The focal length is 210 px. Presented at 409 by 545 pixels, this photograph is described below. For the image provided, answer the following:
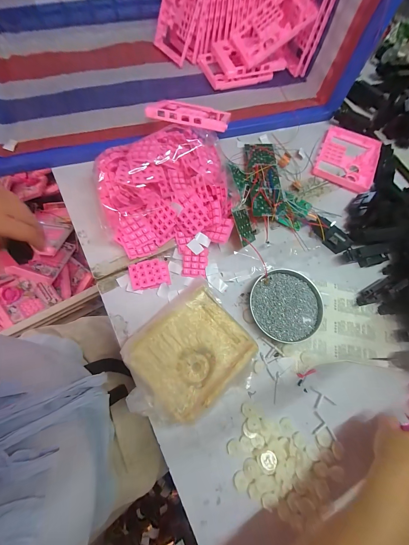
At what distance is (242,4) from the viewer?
1.836 feet

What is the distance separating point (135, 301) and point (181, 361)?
0.140 metres

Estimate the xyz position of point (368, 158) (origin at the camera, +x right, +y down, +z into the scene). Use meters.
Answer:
(0.399, -0.272, 0.544)

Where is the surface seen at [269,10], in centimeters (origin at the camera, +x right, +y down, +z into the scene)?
(15.7, -63.2, 56.2)

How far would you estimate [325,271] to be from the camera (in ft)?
1.466

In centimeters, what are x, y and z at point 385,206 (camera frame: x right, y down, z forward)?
(38.4, -13.6, 46.9)

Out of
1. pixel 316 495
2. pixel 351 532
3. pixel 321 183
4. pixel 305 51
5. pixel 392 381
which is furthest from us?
pixel 305 51

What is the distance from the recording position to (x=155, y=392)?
314mm

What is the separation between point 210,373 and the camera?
0.338m

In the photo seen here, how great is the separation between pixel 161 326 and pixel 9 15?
834 mm

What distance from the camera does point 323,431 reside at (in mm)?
341

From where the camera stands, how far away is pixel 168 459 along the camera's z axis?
0.303 m

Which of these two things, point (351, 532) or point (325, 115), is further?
point (325, 115)

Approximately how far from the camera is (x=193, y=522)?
11.21 inches

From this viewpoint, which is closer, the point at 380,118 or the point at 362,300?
the point at 362,300

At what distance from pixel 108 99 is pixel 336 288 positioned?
685 mm

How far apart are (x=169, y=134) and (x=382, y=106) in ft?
1.825

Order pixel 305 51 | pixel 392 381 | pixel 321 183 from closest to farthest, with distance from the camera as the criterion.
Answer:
pixel 392 381 < pixel 321 183 < pixel 305 51

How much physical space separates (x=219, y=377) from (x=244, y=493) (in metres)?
0.171

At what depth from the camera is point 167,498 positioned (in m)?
0.547

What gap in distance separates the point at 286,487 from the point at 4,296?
0.829 m

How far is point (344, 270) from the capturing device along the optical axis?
1.481 ft

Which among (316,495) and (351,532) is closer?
(351,532)
